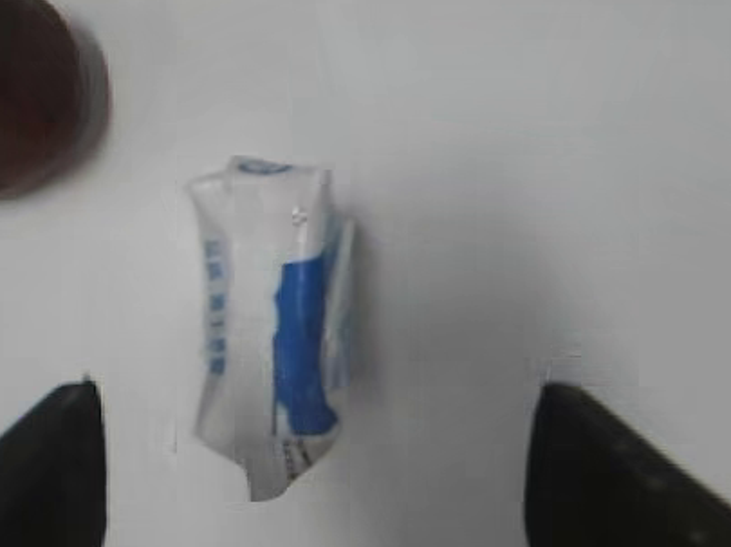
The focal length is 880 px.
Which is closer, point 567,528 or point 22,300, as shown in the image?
point 567,528

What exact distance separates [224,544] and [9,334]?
97 mm

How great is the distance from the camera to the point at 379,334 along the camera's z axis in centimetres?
29.2

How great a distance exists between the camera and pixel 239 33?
11.60 inches

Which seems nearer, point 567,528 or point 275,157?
point 567,528

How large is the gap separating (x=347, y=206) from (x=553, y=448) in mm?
190

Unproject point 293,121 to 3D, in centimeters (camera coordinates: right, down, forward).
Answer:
(-2.4, -5.1, 29.4)

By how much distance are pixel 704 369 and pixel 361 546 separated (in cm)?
12.3

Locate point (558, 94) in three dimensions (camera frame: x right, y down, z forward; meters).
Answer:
(0.064, -0.060, 0.298)

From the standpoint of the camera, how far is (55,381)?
11.28 inches

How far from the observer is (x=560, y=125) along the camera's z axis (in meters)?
0.298

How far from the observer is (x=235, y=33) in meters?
0.295

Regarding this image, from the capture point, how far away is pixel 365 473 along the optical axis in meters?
0.289

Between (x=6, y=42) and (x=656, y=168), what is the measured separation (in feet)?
0.679

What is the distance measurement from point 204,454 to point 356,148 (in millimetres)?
112

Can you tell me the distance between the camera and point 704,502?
0.091m

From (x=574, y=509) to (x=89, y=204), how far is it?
224 millimetres

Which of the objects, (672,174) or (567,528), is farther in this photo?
(672,174)

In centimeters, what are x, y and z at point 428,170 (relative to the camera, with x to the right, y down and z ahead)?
(2.1, -3.4, 29.5)

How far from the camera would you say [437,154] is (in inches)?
11.64

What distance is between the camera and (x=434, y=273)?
0.294 metres
